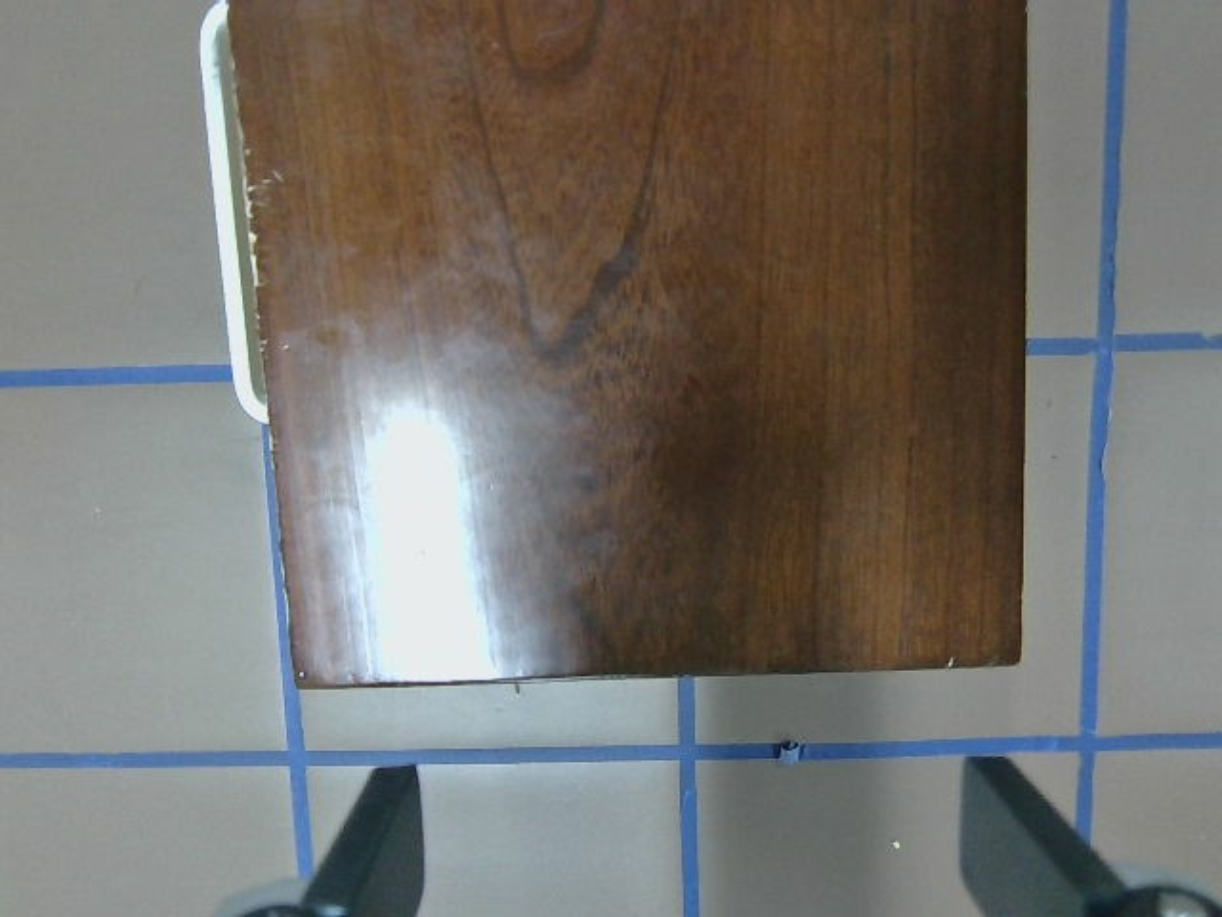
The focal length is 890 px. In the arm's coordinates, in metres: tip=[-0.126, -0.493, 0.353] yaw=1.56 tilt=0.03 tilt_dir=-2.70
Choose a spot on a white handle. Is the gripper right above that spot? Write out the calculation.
White handle: pixel (222, 201)
Where the gripper would land: (660, 590)
Error right in the image ≈ -0.169 m
Error up in the image ≈ 0.147 m
Image right, in the arm's axes = (cos(yaw), sin(yaw)) = (cos(1.56), sin(1.56)) = (0.011, 1.000)
Image up, in the arm's axes = (-sin(yaw), cos(yaw)) = (-1.000, 0.011)
Move = error right · image right + error up · image up = -0.169 · (0.011, 1.000) + 0.147 · (-1.000, 0.011) = (-0.149, -0.167) m
Target = tip + move = (-0.126, -0.493) + (-0.149, -0.167) = (-0.275, -0.660) m
Distance to move = √((-0.149)² + (-0.167)²) = 0.224 m
Lined up (within 0.02 m)? 0.224 ≥ 0.02, so no
